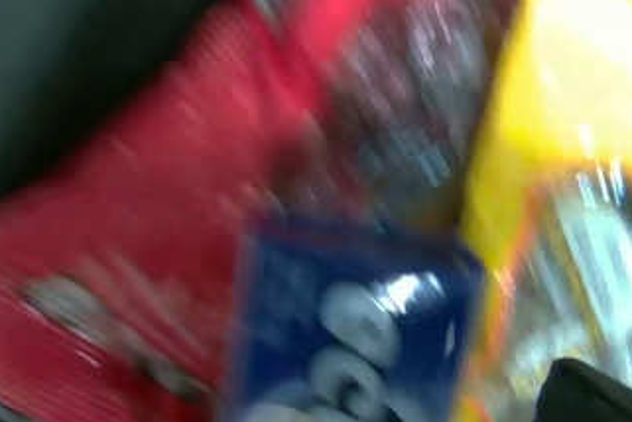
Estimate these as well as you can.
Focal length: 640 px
Input: Checking: how far is the blue packet located at [341, 361] from my camera right now? (Unit: m) No need to be exact. Leave out the unit.
Output: 0.11
Input: Side of the blue packet located at [341, 361] with respect to the end effector: left or right?
Output: right
